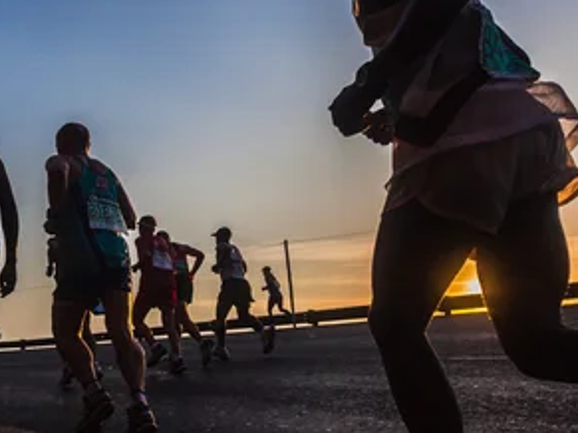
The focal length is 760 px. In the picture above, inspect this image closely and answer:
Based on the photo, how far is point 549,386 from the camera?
5974 millimetres

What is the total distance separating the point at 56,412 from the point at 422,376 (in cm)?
523

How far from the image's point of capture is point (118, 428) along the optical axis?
5.29 m

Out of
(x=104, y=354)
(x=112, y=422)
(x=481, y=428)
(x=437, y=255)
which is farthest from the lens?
(x=104, y=354)

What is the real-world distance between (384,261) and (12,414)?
546 centimetres

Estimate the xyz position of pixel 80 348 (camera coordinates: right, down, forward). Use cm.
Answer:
(-130, 83, 461)

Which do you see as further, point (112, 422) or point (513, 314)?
point (112, 422)

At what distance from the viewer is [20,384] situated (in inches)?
392

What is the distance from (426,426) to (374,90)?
35.3 inches

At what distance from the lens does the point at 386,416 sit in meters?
5.10

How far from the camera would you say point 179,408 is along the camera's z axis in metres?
6.19

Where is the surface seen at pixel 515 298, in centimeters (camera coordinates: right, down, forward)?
(59, 22, 212)

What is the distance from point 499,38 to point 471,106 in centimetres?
28

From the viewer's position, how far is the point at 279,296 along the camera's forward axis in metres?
23.6

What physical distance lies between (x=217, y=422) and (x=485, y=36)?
3807 mm

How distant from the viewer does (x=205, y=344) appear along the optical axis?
11132 millimetres

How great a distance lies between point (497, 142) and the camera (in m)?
2.03

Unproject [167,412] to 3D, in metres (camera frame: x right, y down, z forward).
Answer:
(-0.97, 1.57, 5.99)

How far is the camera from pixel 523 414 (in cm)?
488

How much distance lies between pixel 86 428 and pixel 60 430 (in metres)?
0.79

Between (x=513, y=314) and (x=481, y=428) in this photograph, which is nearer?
(x=513, y=314)

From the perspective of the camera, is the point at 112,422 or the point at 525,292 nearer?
the point at 525,292

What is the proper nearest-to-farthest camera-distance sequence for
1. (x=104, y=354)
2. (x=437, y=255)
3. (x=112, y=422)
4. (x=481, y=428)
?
(x=437, y=255) → (x=481, y=428) → (x=112, y=422) → (x=104, y=354)
